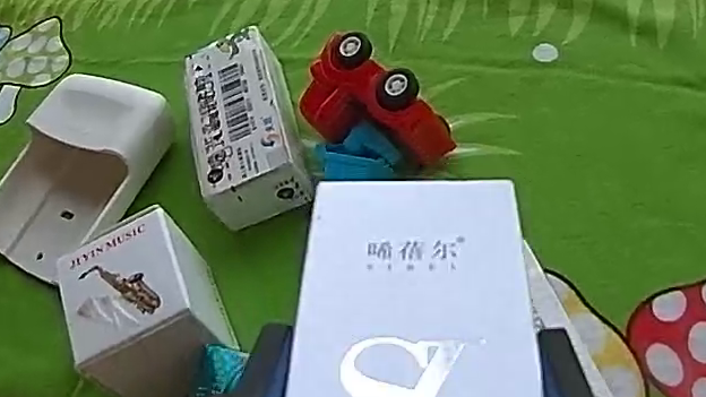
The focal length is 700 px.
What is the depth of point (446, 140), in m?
0.239
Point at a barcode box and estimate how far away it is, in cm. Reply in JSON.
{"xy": [241, 137], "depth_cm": 23.3}
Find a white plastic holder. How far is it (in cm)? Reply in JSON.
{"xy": [74, 171], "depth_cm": 25.8}
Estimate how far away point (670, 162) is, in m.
0.232
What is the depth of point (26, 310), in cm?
23.3
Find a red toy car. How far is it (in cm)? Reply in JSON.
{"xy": [373, 103], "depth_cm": 22.6}
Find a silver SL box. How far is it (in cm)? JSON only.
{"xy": [411, 374], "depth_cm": 10.7}
